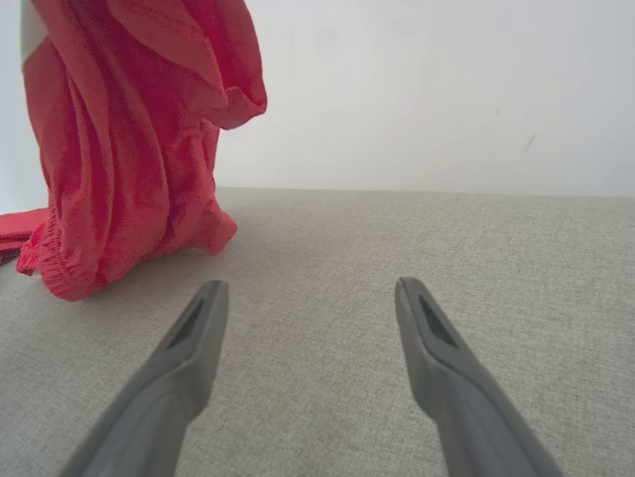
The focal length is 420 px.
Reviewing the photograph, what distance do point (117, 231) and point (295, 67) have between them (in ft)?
1.200

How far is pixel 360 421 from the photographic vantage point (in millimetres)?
163

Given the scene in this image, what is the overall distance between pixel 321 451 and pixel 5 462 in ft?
0.514

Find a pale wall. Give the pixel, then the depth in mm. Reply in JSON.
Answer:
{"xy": [505, 70], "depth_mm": 445}

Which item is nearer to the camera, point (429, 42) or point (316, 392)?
point (316, 392)

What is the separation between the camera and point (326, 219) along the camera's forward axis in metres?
0.353

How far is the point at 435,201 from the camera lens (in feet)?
1.180

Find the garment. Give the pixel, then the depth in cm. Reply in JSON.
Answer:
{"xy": [120, 129], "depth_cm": 25.9}

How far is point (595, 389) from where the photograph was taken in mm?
153

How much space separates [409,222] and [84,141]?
21.9 centimetres

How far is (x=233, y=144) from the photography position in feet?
2.163

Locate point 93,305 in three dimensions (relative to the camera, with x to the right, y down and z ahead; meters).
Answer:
(-0.157, 0.047, 0.293)

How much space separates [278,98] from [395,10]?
18.7 centimetres

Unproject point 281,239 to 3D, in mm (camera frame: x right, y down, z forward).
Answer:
(-27, 1, 330)

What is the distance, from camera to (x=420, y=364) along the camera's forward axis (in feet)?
0.282

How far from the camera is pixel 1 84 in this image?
0.853 m

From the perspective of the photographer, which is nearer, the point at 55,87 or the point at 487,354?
the point at 487,354

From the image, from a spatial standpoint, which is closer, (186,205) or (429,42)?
(186,205)

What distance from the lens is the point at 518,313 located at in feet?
0.655
